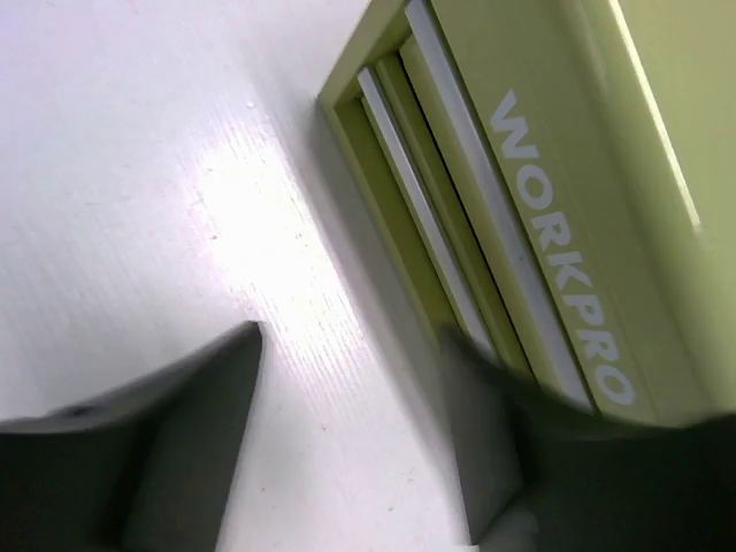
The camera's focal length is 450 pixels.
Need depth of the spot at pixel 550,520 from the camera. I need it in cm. 6.5 cm
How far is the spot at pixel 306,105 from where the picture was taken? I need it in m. 0.305 m
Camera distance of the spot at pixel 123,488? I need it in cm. 6.8 cm
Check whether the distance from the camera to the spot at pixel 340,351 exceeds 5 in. yes
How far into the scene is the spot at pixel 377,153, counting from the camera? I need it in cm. 29.9 cm
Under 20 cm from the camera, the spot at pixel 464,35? yes
